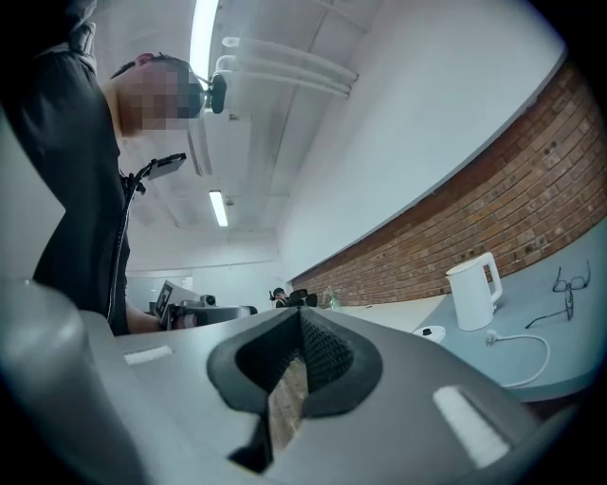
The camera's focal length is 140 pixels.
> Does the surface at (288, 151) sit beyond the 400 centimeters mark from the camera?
No
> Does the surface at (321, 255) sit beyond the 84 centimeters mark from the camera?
Yes
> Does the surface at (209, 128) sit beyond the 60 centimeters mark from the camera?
Yes
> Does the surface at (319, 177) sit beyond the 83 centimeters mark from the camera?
Yes
